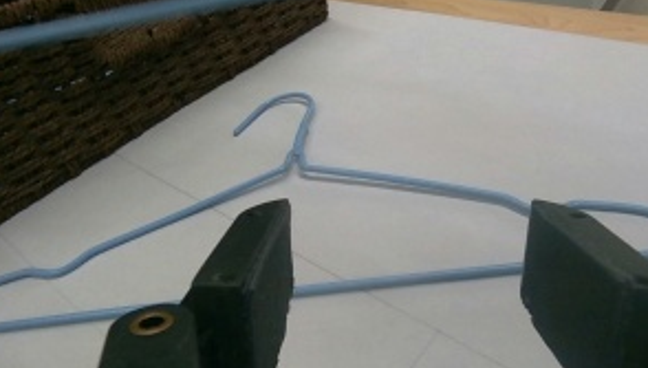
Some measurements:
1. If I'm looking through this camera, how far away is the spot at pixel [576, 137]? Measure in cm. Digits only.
28.6
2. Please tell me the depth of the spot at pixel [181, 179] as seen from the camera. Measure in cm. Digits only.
33.5
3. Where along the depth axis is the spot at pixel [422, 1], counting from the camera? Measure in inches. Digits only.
21.4
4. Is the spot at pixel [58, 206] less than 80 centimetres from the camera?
Yes
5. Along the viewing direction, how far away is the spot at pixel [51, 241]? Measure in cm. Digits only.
31.2
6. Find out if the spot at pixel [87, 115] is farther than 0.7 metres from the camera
No
